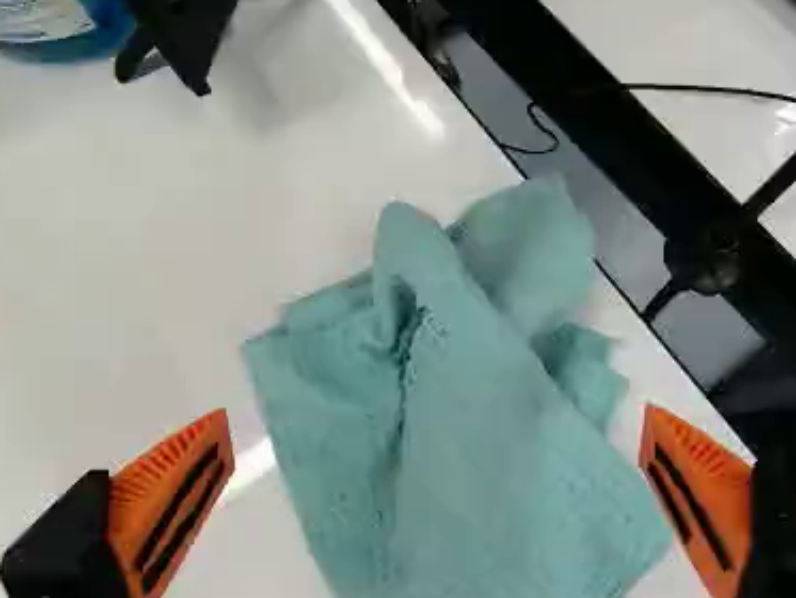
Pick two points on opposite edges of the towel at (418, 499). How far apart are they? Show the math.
True span ≈ 15.1 cm
Opposite edges: (305, 535), (604, 442)
Span in the image = √((604 − 305)² + (535 − 442)²) = 313 px
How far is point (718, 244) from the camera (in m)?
0.30
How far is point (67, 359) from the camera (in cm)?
29.0
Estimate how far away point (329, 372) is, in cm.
26.1
